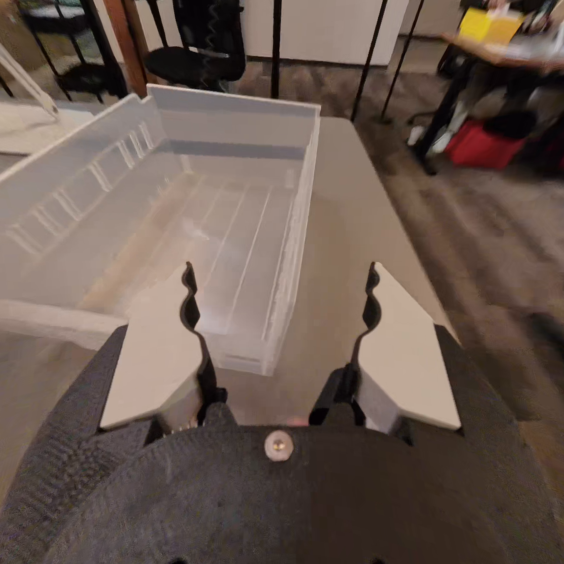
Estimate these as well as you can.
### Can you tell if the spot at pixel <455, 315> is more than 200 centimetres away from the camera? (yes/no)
No

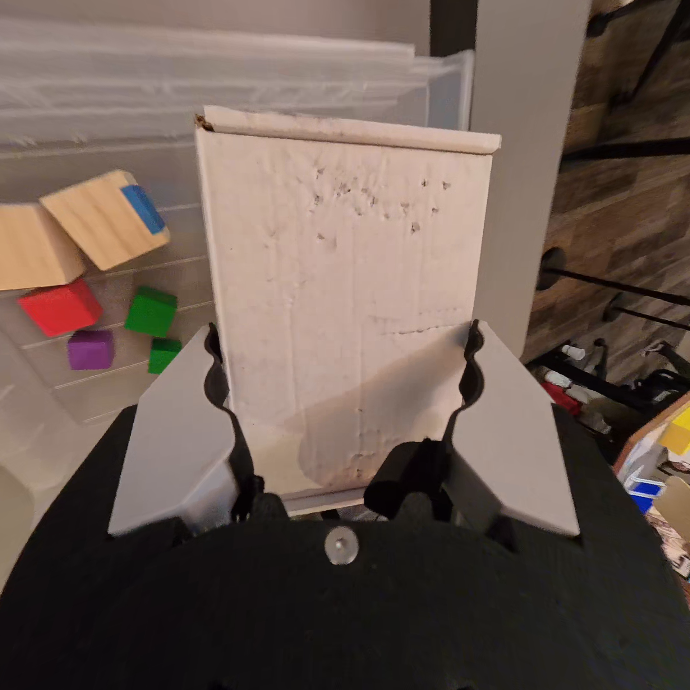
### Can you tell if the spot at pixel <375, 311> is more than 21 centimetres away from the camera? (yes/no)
No

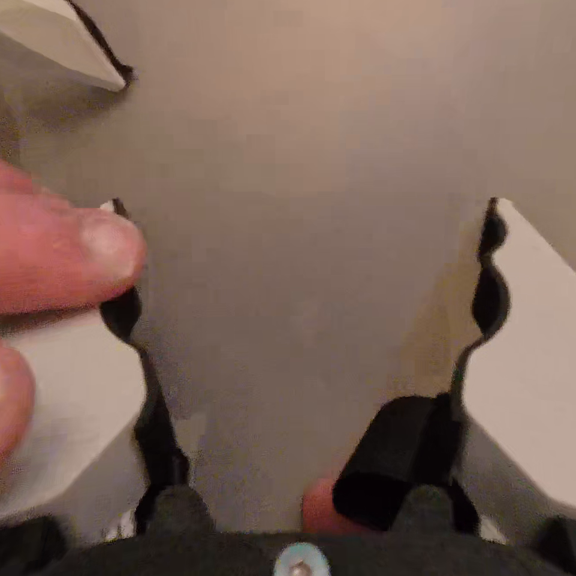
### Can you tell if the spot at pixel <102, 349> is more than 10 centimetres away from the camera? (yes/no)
No

